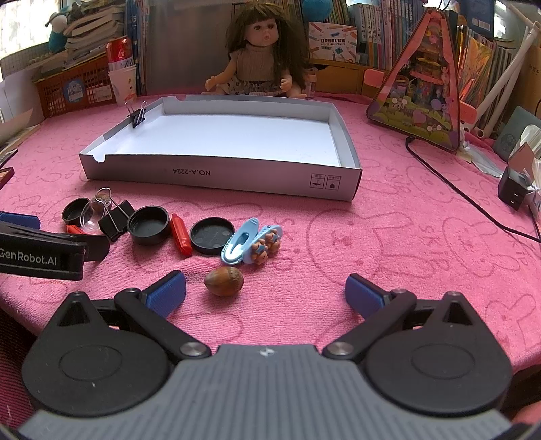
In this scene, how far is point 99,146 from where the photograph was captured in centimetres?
25.6

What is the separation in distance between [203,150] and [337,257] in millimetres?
208

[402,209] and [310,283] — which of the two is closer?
[310,283]

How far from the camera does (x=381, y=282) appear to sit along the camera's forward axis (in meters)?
0.16

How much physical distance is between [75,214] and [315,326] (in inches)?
9.09

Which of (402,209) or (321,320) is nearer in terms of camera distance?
(321,320)

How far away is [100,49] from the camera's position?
1.457ft

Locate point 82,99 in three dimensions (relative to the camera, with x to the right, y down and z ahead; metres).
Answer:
(-0.559, -0.350, 0.548)

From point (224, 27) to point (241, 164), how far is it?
492mm

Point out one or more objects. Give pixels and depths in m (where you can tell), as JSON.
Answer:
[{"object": "adapter", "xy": [514, 193]}, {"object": "pink triangular toy house", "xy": [423, 91], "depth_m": 0.341}, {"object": "blue hair clip", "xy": [250, 245], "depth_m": 0.163}, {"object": "shallow white box", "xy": [216, 176], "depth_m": 0.225}, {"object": "doll", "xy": [260, 61], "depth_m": 0.457}, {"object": "black cable", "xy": [478, 207]}]

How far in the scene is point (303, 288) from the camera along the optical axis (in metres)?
0.16

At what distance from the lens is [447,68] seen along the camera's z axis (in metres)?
0.28

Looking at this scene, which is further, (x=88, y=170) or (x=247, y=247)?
(x=88, y=170)

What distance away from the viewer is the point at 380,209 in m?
0.22

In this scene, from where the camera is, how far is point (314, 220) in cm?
20.7

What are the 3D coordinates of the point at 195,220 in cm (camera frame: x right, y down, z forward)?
(-6.0, 0.4, 20.4)

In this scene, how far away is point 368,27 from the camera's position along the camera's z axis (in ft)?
1.47

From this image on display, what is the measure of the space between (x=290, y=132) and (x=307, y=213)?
6.94 inches
